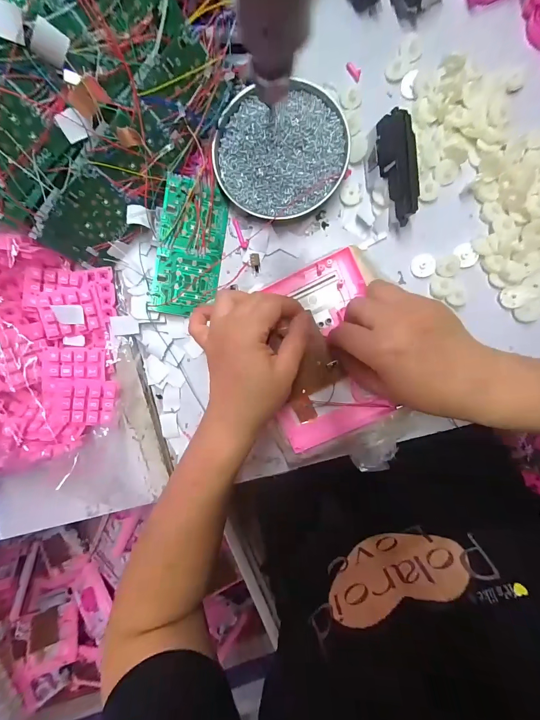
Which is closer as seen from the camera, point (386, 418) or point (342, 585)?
point (342, 585)

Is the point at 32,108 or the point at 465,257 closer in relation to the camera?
the point at 32,108

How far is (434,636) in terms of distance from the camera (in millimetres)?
211

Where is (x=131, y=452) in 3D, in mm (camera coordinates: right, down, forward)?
(-158, 105, 363)

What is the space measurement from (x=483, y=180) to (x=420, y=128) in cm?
8.3

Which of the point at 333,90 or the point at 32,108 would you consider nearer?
the point at 32,108

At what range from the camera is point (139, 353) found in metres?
0.36

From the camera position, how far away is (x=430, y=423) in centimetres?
33.7

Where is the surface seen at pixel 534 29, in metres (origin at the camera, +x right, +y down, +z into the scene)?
(0.257, -0.322, 0.311)

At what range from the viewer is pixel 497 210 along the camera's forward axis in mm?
323

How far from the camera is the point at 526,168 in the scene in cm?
31.2

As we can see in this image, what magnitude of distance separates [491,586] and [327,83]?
1.515 ft

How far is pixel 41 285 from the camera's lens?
335mm

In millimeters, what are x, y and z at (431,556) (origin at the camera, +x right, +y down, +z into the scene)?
(118, 144, 234)

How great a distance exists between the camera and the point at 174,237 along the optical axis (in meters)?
0.34

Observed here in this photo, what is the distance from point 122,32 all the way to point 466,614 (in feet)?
1.66

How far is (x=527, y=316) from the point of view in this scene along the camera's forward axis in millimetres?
325

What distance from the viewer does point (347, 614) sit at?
22.0 centimetres

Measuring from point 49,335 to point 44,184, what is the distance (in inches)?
5.74

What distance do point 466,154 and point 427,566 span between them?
378mm

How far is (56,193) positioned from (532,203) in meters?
0.45
